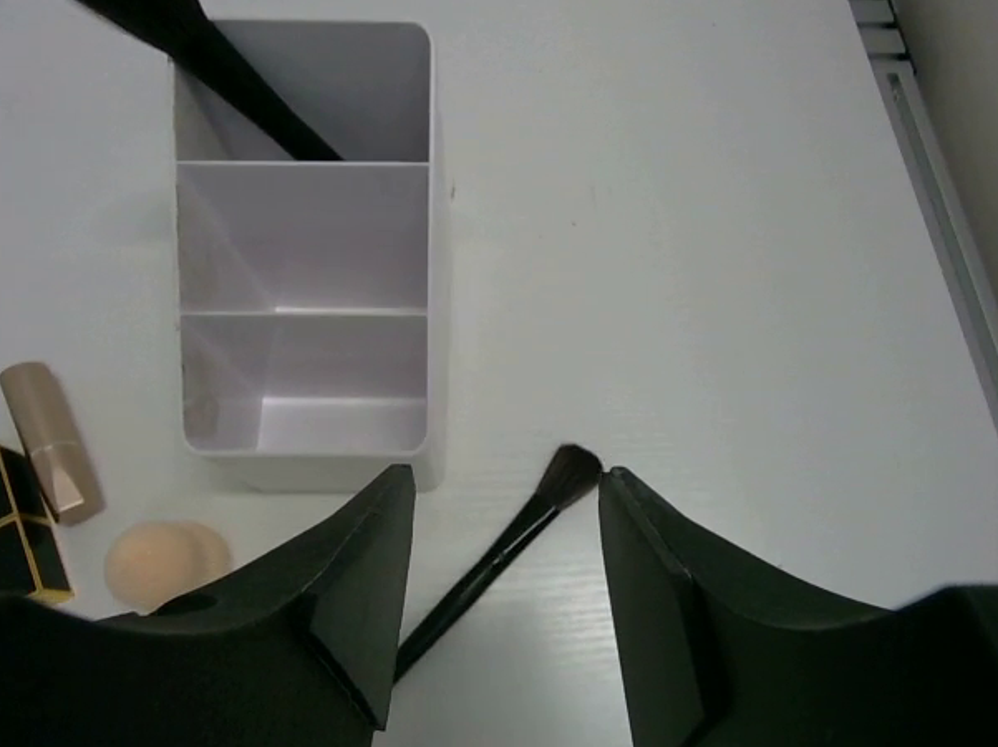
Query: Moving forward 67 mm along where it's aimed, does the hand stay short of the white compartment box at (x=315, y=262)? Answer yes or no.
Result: Yes
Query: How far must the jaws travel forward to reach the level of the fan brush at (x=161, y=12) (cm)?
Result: ~15.7 cm
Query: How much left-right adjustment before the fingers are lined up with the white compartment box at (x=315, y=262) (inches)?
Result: 3.4 in left
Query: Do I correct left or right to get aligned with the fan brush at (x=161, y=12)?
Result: Left
